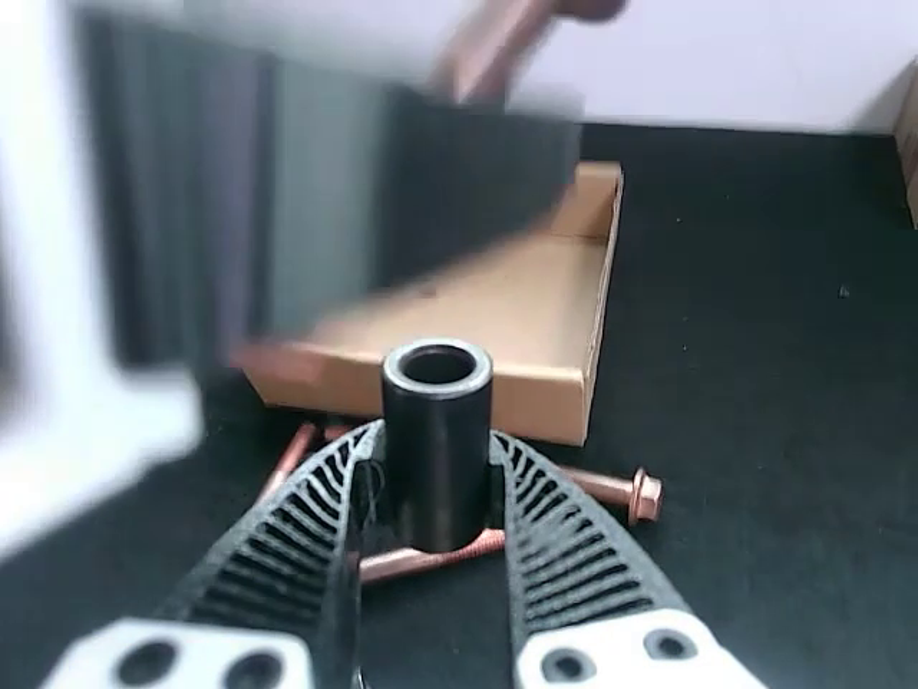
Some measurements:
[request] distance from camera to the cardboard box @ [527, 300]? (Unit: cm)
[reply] Estimated at 34 centimetres.
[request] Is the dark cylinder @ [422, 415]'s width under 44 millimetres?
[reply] yes
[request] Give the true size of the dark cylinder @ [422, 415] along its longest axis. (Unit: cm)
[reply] Roughly 4 centimetres at its longest.
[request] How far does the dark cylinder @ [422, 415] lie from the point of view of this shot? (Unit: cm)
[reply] It's about 11 centimetres away.
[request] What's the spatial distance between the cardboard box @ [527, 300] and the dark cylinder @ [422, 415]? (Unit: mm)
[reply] That's roughly 243 millimetres.
